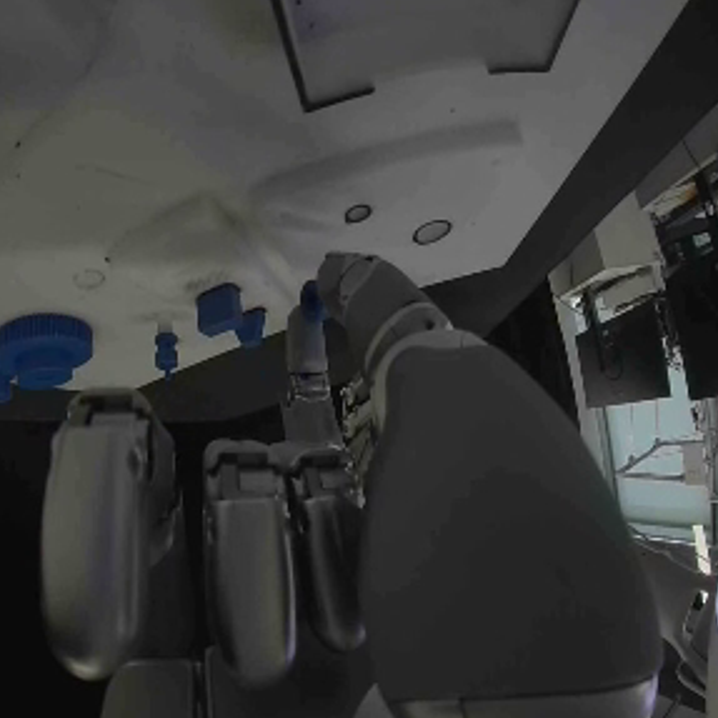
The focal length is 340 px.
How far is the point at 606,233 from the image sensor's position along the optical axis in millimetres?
1116

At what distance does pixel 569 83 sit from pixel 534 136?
2.9cm

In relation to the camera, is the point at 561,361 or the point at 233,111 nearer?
the point at 233,111

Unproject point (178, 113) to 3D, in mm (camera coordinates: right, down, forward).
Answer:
(-53, -59, 83)

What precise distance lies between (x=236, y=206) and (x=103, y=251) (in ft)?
0.199

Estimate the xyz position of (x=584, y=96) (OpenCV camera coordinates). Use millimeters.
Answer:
(89, -89, 104)

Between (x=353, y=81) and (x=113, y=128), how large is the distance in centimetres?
7.0

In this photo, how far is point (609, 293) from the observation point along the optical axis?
1.512 meters

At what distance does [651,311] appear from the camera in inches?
43.47

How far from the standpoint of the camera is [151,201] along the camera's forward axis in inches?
4.27

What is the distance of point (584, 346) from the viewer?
1508 millimetres

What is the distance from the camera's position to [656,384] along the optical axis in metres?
1.077

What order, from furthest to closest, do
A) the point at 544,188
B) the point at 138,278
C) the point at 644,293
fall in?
1. the point at 644,293
2. the point at 544,188
3. the point at 138,278

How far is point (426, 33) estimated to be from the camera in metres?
0.064

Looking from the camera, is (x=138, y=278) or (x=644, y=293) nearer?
(x=138, y=278)

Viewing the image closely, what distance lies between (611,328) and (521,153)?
5.384 ft

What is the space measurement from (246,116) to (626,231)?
1.597 meters

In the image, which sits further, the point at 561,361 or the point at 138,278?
the point at 561,361

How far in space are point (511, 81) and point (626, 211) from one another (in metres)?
1.547

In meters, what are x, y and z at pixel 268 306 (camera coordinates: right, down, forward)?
(-0.057, -0.027, 0.211)

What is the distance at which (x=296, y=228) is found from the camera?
14.5 cm

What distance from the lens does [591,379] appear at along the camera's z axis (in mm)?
1466

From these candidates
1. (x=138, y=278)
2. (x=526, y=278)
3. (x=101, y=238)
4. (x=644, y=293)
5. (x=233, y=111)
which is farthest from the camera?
(x=644, y=293)
